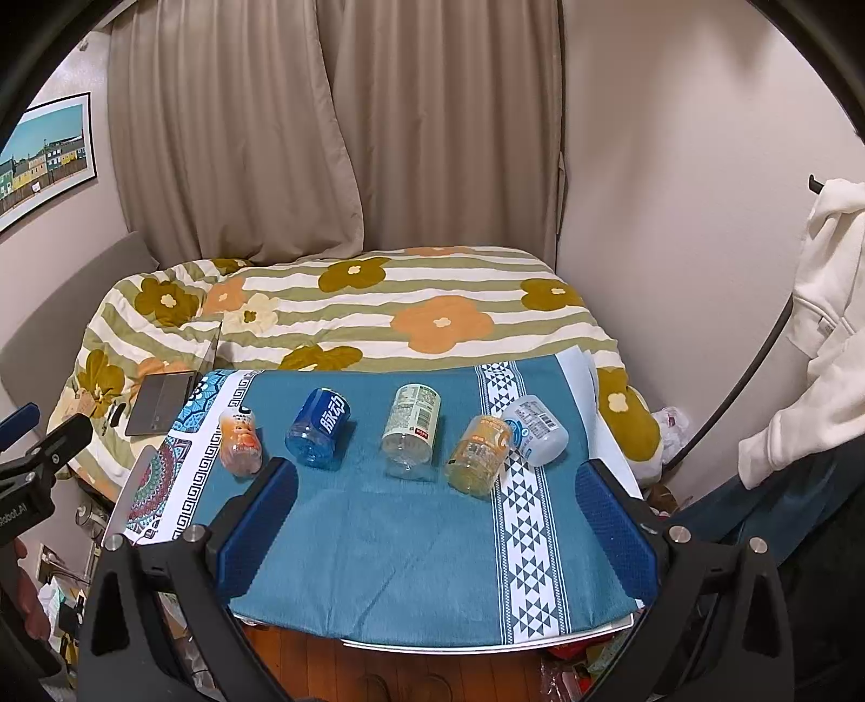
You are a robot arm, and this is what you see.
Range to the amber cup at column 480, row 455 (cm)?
From the lens, the amber cup at column 480, row 455 is about 34.5 cm away.
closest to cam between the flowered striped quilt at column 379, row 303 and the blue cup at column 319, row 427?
Looking at the flowered striped quilt at column 379, row 303 and the blue cup at column 319, row 427, the camera sits closer to the blue cup.
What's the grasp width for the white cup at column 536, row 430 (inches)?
The white cup at column 536, row 430 measures 2.4 in across.
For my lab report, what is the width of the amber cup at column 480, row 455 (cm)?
The real-world width of the amber cup at column 480, row 455 is close to 5.7 cm.
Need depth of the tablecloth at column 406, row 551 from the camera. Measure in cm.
The tablecloth at column 406, row 551 has a depth from the camera of 31.6 cm.
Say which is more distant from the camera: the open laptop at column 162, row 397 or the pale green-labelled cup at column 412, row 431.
Of the open laptop at column 162, row 397 and the pale green-labelled cup at column 412, row 431, the one with the larger depth is the open laptop.
